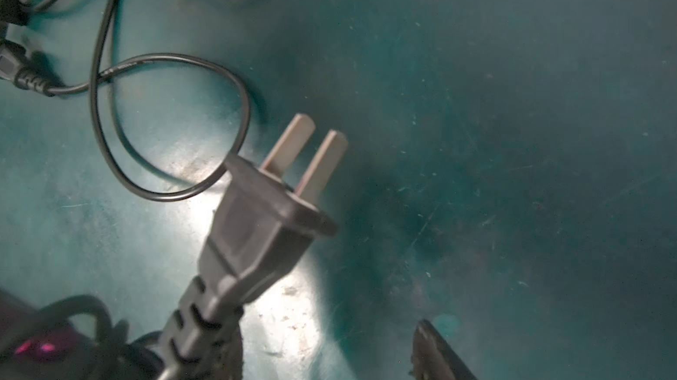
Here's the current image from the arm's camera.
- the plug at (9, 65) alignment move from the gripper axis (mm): left 232 and up 57
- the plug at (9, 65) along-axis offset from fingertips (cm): 16
